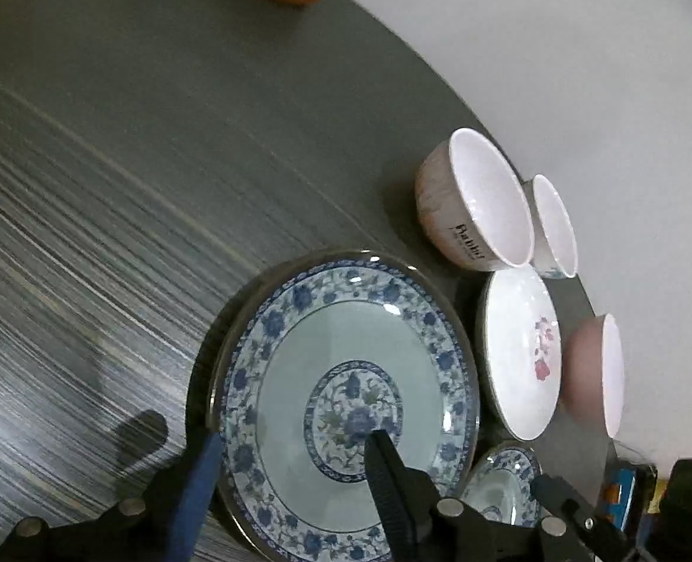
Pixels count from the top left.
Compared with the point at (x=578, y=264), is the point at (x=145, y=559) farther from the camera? No.
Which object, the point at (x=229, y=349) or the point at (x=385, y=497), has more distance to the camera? The point at (x=229, y=349).
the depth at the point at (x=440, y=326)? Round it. 25 centimeters.
